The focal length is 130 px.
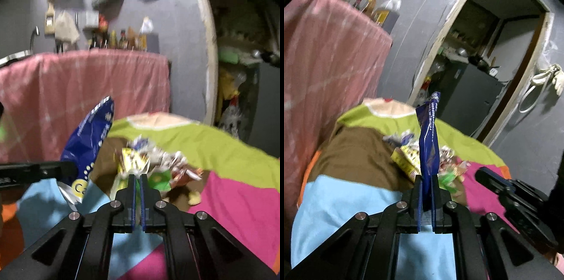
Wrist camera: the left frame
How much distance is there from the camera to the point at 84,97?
30.9cm

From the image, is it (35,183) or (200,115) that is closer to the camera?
(35,183)

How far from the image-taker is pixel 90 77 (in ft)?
0.991

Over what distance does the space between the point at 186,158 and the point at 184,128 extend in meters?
0.126

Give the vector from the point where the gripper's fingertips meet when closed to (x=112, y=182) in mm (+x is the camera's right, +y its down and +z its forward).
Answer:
(-40, 26, 68)

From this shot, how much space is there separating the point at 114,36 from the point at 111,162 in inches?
34.01

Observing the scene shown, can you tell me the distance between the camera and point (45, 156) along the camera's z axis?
26.2 centimetres

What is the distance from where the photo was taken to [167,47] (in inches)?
23.84

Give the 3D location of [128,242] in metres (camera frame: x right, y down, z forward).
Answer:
(-0.012, 0.112, 0.113)

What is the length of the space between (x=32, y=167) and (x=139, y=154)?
172 mm

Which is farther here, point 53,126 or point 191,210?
point 53,126

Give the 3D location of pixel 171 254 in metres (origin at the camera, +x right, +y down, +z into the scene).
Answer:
(0.014, 0.049, 0.040)

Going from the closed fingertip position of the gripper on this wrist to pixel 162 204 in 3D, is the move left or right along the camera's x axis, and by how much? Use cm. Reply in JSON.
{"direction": "right", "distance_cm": 1.7}

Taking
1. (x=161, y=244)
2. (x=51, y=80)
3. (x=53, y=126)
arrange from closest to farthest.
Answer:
(x=161, y=244) → (x=51, y=80) → (x=53, y=126)

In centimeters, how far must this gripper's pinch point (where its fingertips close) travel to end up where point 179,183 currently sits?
6.7

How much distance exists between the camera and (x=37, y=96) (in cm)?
20.5

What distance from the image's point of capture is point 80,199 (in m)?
0.130

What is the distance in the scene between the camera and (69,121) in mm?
291

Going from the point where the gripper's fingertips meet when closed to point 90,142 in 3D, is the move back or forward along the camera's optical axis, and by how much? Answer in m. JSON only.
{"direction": "forward", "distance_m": 0.026}

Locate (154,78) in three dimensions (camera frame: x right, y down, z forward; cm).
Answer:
(6.6, -26.7, 52.5)

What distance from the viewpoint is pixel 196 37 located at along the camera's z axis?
1.601 feet

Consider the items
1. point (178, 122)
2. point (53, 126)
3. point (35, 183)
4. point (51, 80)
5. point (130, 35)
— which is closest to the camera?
point (35, 183)

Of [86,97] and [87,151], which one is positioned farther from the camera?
[86,97]

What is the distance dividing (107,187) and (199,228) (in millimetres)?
159

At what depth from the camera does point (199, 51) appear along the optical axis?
0.524 m

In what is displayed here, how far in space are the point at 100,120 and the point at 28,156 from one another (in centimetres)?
22.7

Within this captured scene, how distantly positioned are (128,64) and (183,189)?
0.400m
